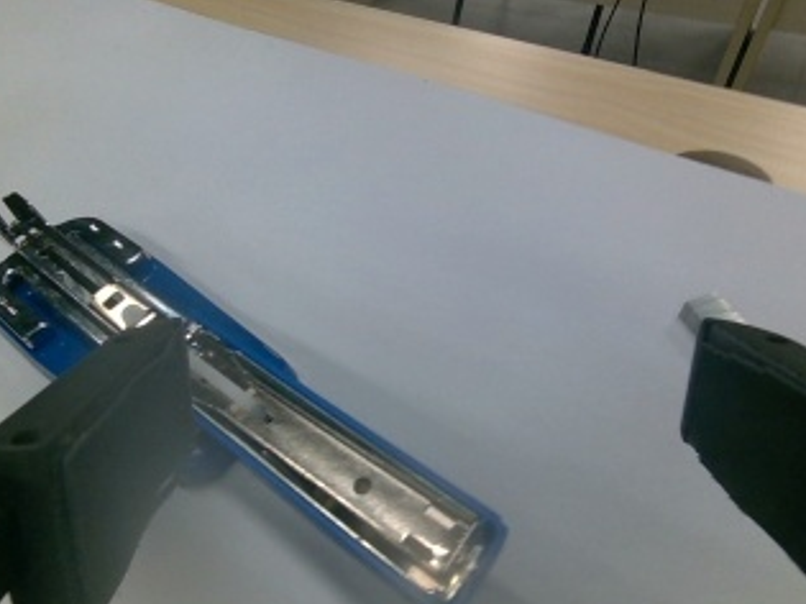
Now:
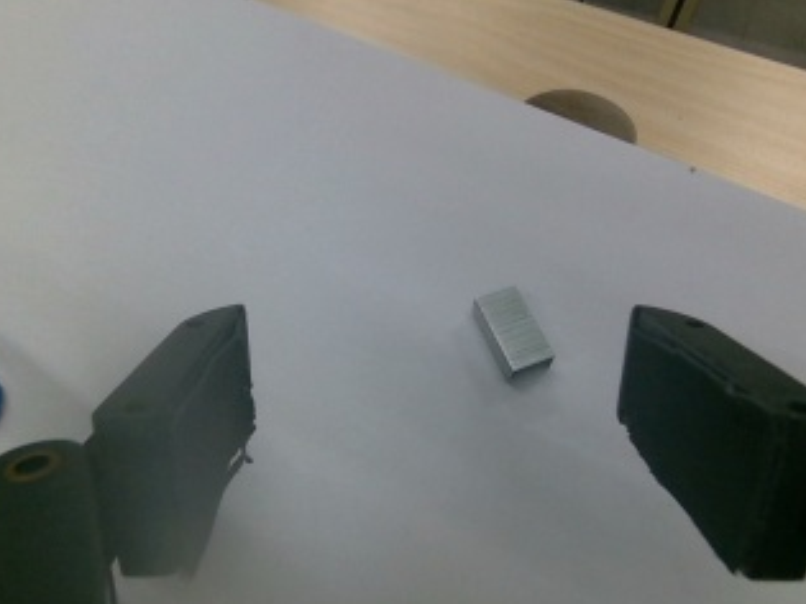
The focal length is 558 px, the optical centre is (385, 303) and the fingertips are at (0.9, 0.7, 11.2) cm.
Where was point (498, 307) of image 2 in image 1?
[704, 306]
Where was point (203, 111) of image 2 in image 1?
[415, 168]
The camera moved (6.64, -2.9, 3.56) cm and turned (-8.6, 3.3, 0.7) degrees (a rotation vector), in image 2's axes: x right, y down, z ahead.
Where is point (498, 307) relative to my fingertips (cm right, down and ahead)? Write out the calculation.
Match in image 1: (704, 306)
Lens distortion: small
With the camera's turn undone = (704, 306) rotated by (8.6, -3.3, -0.7) degrees = (665, 219)
Disparity in x = 665 − 498 = 167 px
Pixels from centre = 665 − 385 = 280 px
Depth = (focal length × move right − pixels from centre × move ahead) ÷ disparity = (558 × 6.64 − 280 × 3.56) ÷ 167 = (3705.12 − 996.8) ÷ 167 = 2708.32 ÷ 167 = 16.2 cm
Right of the camera = (x − centre x) × depth ÷ focal length = (498 − 385) × 16.2 ÷ 558 = 3.3 cm
Down from the camera = (y − centre y) × depth ÷ focal length = (307 − 303) × 16.2 ÷ 558 = 0.1 cm
From the fingertips = (right, down, depth) − fingertips = (3.3, 0.1, 16.2) − (0.9, 0.7, 11.2) = (2.4, -0.6, 5.0) cm
Is that point where the fingertips would close? no
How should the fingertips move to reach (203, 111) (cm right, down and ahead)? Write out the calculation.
Match in image 1: (415, 168)
Lens distortion: small
With the camera's turn undone = (415, 168) rotated by (8.6, -3.3, -0.7) degrees = (381, 75)
Disparity in x = 381 − 203 = 178 px
Pixels from centre = 381 − 385 = -4 px
Depth = (focal length × move right − pixels from centre × move ahead) ÷ disparity = (558 × 6.64 − (-4) × 3.56) ÷ 178 = (3705.12 − (-14.24)) ÷ 178 = 3719.36 ÷ 178 = 20.9 cm
Right of the camera = (x − centre x) × depth ÷ focal length = (203 − 385) × 20.9 ÷ 558 = -6.8 cm
Down from the camera = (y − centre y) × depth ÷ focal length = (111 − 303) × 20.9 ÷ 558 = -7.2 cm
From the fingertips = (right, down, depth) − fingertips = (-6.8, -7.2, 20.9) − (0.9, 0.7, 11.2) = (-7.7, -7.9, 9.7) cm
Is that point where the fingertips would close? no
